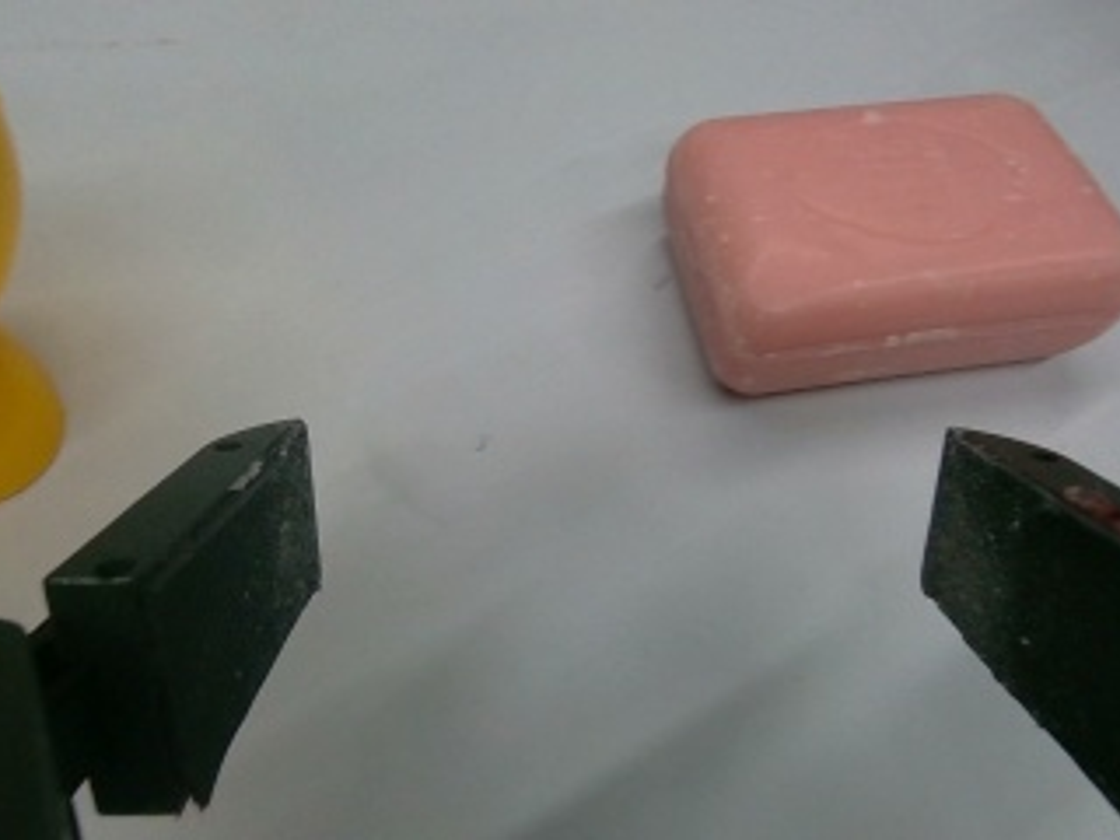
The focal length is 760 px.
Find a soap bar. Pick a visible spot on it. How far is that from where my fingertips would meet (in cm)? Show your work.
Where the fingertips would meet: at (611, 471), depth ~ 11.4 cm
Soap bar: at (897, 236), depth ~ 13.2 cm
Ahead = object depth - fingertip depth = 13.2 - 11.4 = 1.8 cm
Right of the fingertips ~ 5.2 cm
Down from the fingertips ~ -4.0 cm
Straight-line distance = sqrt(ahead**2 + right**2 + down**2) = sqrt(1.8**2 + 5.2**2 + (-4.0)**2) = 6.8 cm
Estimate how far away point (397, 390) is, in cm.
14.8
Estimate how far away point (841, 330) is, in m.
0.130
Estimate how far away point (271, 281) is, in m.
0.162
